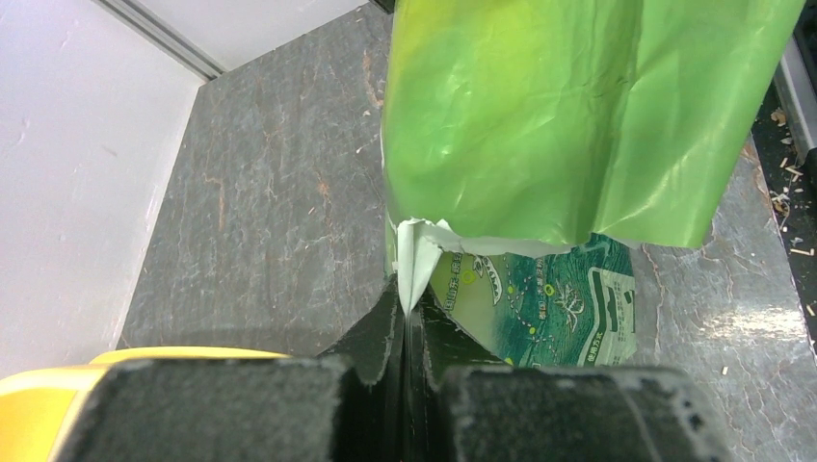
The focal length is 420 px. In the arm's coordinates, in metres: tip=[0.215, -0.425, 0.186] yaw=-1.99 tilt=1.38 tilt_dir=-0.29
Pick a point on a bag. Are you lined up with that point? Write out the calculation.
Bag: pixel (414, 255)
Where the gripper would land, going straight down: (546, 354)
Offset right in the image ≈ 0.023 m (as if seen from straight overhead; perspective puts the point's pixel left of the landing spot)
Offset up in the image ≈ -0.006 m (as if seen from straight overhead; perspective puts the point's pixel above the landing spot)
Image right, in the arm's axes = (cos(yaw), sin(yaw)) = (cos(-1.99), sin(-1.99)) = (-0.407, -0.913)
Image up, in the arm's axes = (-sin(yaw), cos(yaw)) = (0.913, -0.407)
Move = offset right * image right + offset up * image up = 0.023 * (-0.407, -0.913) + (-0.006) * (0.913, -0.407) = (-0.015, -0.019) m
New position = tip + move = (0.215, -0.425) + (-0.015, -0.019) = (0.200, -0.444) m
Length of the move = sqrt((-0.015)^2 + (-0.019)^2) = 0.024 m
Lined up (within 0.02 m)? 0.024 >= 0.02, so no
